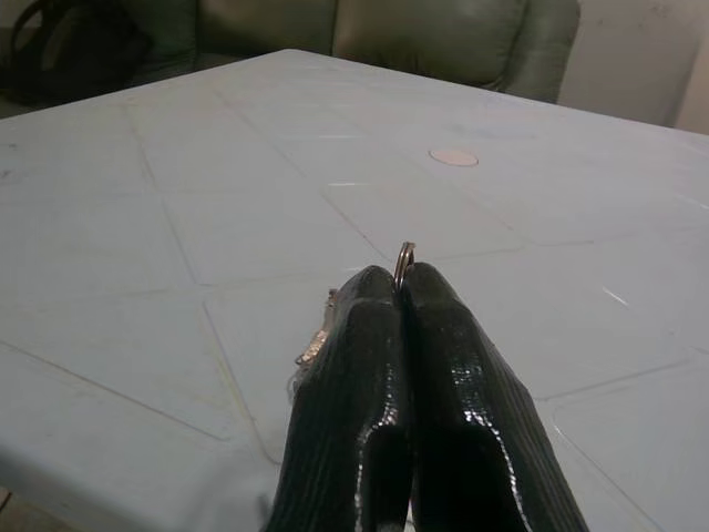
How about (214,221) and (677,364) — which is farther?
(214,221)

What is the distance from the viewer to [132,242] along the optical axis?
0.817ft

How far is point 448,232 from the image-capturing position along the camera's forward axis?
0.302m

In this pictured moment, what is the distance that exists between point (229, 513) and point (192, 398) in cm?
4.8

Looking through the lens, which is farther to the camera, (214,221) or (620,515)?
(214,221)

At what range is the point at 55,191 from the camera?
287 millimetres

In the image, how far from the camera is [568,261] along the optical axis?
0.288 meters

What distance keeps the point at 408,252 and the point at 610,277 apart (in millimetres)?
191

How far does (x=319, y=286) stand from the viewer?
0.234 metres

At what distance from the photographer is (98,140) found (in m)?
0.366

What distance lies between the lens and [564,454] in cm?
16.6

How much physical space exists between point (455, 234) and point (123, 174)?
0.240 metres

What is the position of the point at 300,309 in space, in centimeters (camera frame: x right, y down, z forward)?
(-2.5, 2.4, 21.7)

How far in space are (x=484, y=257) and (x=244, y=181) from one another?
0.183 m

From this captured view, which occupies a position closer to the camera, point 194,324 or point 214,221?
point 194,324

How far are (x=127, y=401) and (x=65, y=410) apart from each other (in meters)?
0.021

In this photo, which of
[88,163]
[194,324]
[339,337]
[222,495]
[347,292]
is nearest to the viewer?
[339,337]

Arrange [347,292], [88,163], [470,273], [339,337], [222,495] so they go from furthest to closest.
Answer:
[88,163], [470,273], [222,495], [347,292], [339,337]

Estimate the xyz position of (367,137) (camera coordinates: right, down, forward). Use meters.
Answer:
(0.016, -0.125, 0.449)

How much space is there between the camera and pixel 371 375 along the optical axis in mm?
61

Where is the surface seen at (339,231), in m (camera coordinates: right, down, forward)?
(-0.008, -0.019, 0.287)

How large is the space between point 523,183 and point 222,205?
0.864 ft

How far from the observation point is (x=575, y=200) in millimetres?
378
